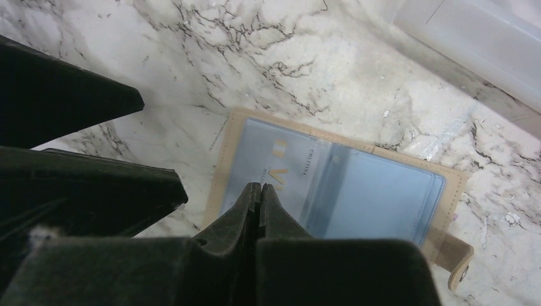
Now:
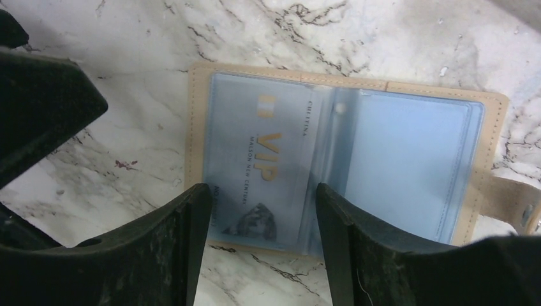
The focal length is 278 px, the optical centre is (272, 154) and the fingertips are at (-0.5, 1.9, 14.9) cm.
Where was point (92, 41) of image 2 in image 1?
[137, 83]
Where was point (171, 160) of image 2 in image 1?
[182, 170]
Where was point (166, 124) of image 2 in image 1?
[181, 143]
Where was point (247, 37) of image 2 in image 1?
[242, 84]
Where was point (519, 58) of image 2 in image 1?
[444, 106]
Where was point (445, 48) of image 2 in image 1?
[387, 97]
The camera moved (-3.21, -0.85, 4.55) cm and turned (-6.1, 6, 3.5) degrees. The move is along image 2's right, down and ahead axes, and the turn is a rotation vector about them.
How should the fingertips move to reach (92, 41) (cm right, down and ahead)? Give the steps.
In image 1: (137, 83)
Lens distortion: small
With the camera's turn undone = (137, 83) rotated by (6.1, -6, -3.5) degrees = (88, 55)
Shift in y = 55 - 41 = 14 px
Pixels from centre = 55 - 154 = -99 px
Depth = (focal length · move down - pixels from centre · move ahead) / shift = (278 · (-0.85) - (-99) · 4.55) / 14 = (-236.3 - (-450.45)) / 14 = 214.15 / 14 = 15.3 cm
Right of the camera ≈ -10.1 cm
Down from the camera ≈ -6.3 cm
From the fingertips = (right, down, depth) - fingertips = (-10.1, -6.3, 15.3) - (-0.5, 1.9, 14.9) = (-9.6, -8.2, 0.4) cm
Is that point where the fingertips would close? no
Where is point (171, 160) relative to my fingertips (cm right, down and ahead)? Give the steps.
In image 1: (182, 170)
Lens distortion: small
With the camera's turn undone = (182, 170) rotated by (6.1, -6, -3.5) degrees = (149, 147)
Shift in x = 149 - 171 = -22 px
Pixels from centre = 149 - 272 = -123 px
Depth = (focal length · move right - pixels from centre · move ahead) / shift = (278 · (-3.21) - (-123) · 4.55) / (-22) = (-892.38 - (-559.65)) / (-22) = -332.73 / (-22) = 15.1 cm
Right of the camera = (x - centre x) · depth / focal length = (171 - 272) · 15.1 / 278 = -5.5 cm
Down from the camera = (y - centre y) · depth / focal length = (160 - 154) · 15.1 / 278 = 0.3 cm
From the fingertips = (right, down, depth) - fingertips = (-5.5, 0.3, 15.1) - (-0.5, 1.9, 14.9) = (-5.0, -1.6, 0.2) cm
Is that point where the fingertips would close? maybe
